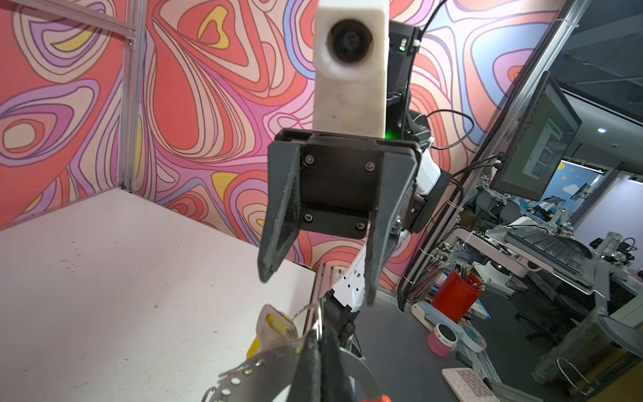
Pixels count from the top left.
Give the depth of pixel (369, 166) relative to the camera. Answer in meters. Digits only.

0.162

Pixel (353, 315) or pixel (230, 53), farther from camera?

pixel (230, 53)

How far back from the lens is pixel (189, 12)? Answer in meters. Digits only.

0.679

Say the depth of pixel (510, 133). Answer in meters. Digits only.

0.655

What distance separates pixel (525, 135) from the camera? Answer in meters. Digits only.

0.533

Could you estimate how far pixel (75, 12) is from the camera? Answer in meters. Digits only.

0.549

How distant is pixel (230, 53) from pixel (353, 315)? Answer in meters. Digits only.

0.707

